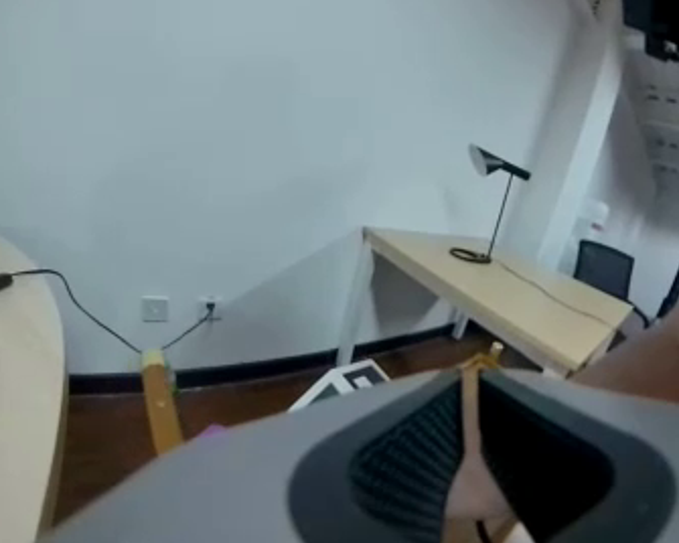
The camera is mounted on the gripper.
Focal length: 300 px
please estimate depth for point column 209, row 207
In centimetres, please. 100.2 cm.
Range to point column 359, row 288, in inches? 53.7 in.
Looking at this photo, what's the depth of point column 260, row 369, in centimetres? 136.0 cm.
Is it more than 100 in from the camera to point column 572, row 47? No.
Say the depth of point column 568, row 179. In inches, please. 60.2 in.
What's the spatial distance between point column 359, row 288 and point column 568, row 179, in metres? 1.523 m.
